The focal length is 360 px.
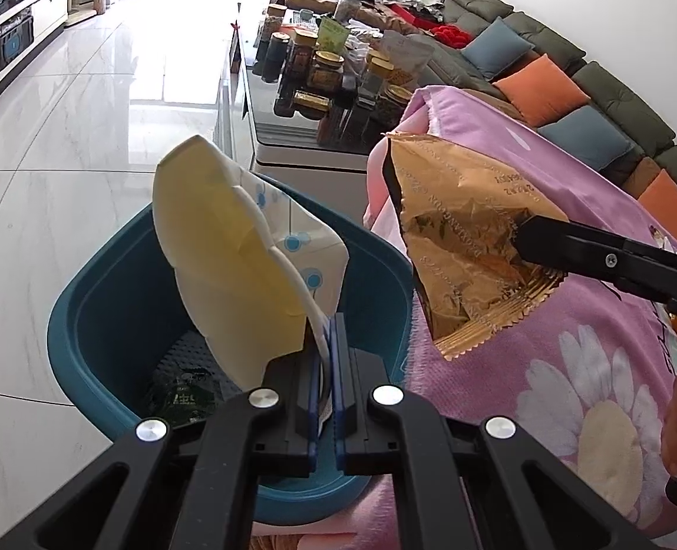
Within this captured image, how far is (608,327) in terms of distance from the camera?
8.10 inches

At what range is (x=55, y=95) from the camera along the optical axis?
113.5 cm

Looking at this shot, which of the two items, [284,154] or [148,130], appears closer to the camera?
[284,154]

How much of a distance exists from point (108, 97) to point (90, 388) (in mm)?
1674

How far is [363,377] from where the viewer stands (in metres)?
0.091

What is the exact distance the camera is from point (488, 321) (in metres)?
0.123

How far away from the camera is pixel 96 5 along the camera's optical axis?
1716mm

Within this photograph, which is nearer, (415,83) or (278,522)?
(278,522)

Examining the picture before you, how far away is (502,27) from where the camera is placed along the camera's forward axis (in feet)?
5.720

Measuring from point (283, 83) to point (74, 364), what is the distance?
1.007m

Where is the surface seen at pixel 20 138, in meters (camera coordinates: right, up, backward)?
(-1.254, 0.492, -0.934)

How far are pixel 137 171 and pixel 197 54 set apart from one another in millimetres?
1132

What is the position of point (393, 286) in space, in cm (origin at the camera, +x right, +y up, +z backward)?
(3.8, -0.8, -25.2)

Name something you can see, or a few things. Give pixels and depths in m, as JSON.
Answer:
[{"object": "pink flowered cloth", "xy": [583, 354], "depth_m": 0.181}, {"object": "bag", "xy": [465, 254], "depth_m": 0.132}, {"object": "sofa", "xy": [587, 85], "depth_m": 1.438}, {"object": "teal trash bin", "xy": [94, 301], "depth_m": 0.165}]

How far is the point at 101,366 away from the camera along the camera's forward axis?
0.175 m

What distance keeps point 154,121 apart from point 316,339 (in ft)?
4.947

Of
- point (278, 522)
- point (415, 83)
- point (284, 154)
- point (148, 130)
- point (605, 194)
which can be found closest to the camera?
point (278, 522)

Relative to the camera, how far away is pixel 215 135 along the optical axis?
1.316m
